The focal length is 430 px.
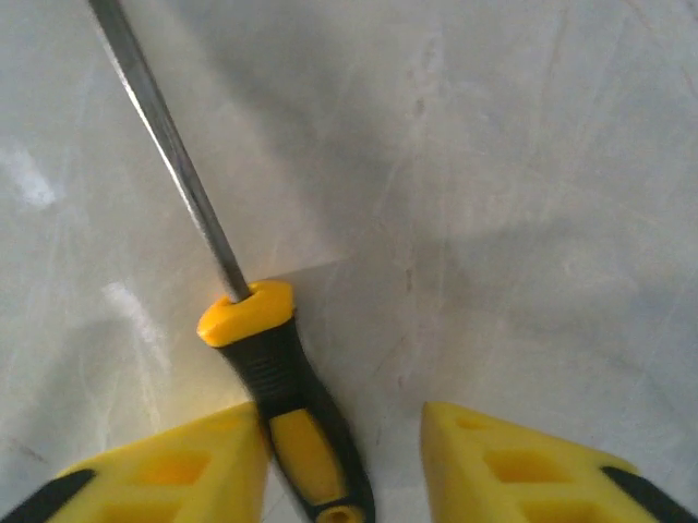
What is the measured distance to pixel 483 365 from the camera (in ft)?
0.304

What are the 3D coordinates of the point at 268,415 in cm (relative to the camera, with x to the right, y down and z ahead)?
(-1.4, 2.8, 7.8)

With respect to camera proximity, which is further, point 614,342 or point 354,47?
point 614,342

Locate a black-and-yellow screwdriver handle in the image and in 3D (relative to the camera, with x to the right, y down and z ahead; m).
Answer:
(286,397), at (-0.010, 0.024, 0.077)

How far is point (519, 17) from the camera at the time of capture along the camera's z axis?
0.068 m

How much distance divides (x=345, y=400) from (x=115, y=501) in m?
0.048

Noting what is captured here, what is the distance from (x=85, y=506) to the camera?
5.5 cm

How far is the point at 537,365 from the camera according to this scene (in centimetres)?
9.4

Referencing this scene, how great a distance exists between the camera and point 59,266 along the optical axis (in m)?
0.076

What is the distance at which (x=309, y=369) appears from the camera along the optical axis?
8.1 centimetres

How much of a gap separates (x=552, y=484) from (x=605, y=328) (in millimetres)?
46

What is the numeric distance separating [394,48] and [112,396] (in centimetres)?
8.5

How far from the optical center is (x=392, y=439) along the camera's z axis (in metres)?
0.098

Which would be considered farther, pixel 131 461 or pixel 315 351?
pixel 315 351

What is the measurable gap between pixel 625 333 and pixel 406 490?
6.3 centimetres

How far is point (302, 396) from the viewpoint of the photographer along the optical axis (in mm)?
78

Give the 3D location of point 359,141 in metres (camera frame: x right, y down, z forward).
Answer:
(0.003, -0.021, 0.073)
